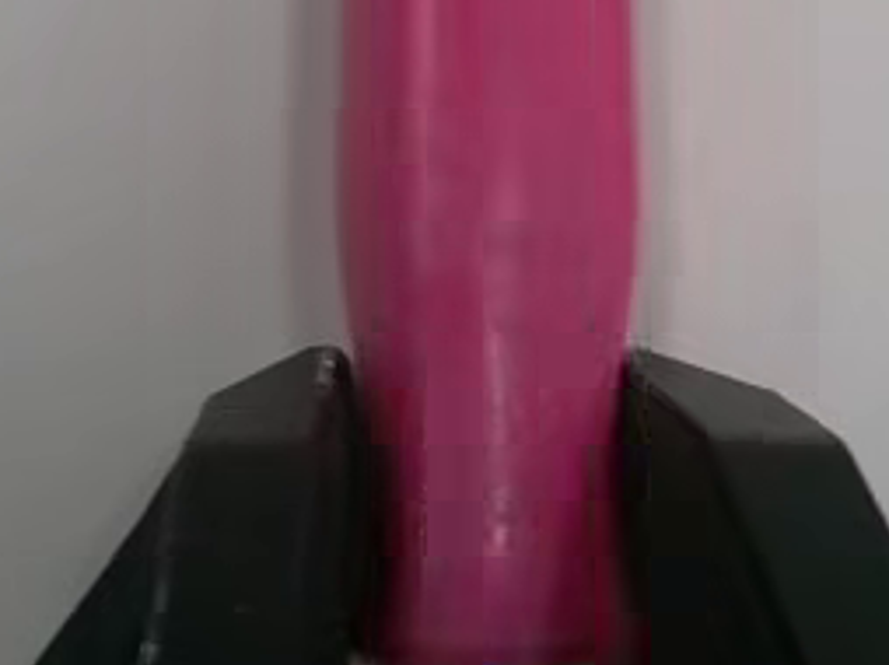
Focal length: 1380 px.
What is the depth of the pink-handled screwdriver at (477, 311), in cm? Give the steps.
Actual size ≈ 1.9 cm
Endpoints: (351, 311), (624, 311)
Size in the image = 624 − 351 = 273 px
Distance = focal length × actual size / size in the image = 1380 × 1.9 / 273 = 9.6 cm
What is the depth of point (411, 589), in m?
0.088
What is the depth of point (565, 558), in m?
0.089
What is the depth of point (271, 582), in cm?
6.8
